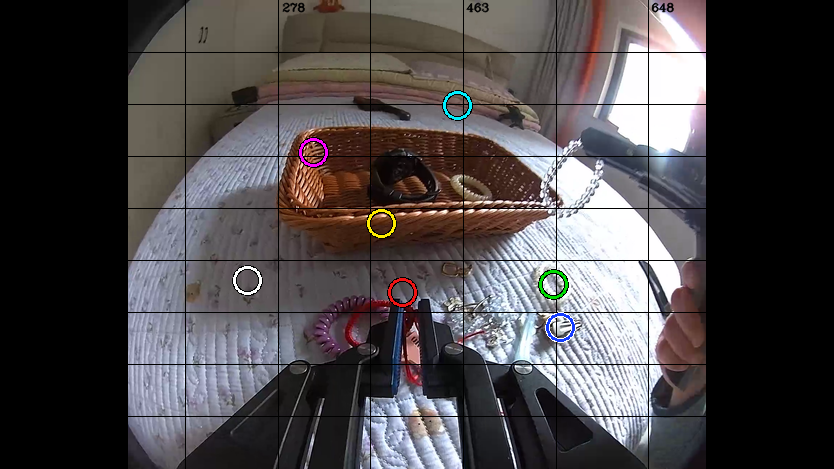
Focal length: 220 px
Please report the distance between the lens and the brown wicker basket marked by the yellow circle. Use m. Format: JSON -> {"answer_m": 0.134}
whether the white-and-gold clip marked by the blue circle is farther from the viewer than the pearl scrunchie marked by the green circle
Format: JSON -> {"answer": false}
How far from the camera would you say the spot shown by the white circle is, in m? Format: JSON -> {"answer_m": 0.144}
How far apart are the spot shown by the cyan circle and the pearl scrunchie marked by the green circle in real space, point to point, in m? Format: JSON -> {"answer_m": 1.164}
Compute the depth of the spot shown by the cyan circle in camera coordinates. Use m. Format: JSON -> {"answer_m": 1.030}
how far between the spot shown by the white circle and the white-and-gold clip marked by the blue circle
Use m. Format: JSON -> {"answer_m": 0.276}
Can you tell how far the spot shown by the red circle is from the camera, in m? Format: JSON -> {"answer_m": 0.172}
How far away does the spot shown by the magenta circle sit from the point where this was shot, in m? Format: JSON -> {"answer_m": 0.231}
